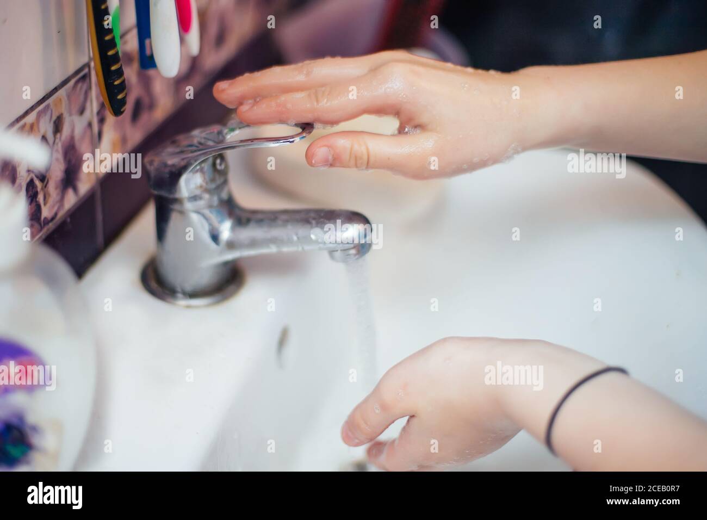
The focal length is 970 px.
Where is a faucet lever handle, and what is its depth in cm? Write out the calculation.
Pixel: (202, 148)
Opposite edges: (148, 174), (311, 123)
Size in the image = √((311 - 148)² + (174 - 123)²) = 171 px
Real size ≈ 8.7 cm
Depth = focal length · real size / size in the image = 970 · 8.7 / 171 = 49.4 cm
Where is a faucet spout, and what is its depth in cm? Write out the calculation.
Pixel: (229, 224)
Opposite edges: (157, 216), (371, 237)
Size in the image = √((371 - 157)² + (237 - 216)²) = 215 px
Real size ≈ 11.4 cm
Depth = focal length · real size / size in the image = 970 · 11.4 / 215 = 51.4 cm
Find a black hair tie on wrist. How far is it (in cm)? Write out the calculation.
Pixel: (570, 393)
Opposite edges: (545, 445), (605, 366)
Size in the image = √((605 - 545)² + (445 - 366)²) = 99 px
Real size ≈ 4.3 cm
Depth = focal length · real size / size in the image = 970 · 4.3 / 99 = 42.1 cm
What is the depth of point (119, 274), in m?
0.55
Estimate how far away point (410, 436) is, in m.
0.48
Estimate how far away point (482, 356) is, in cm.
45.0
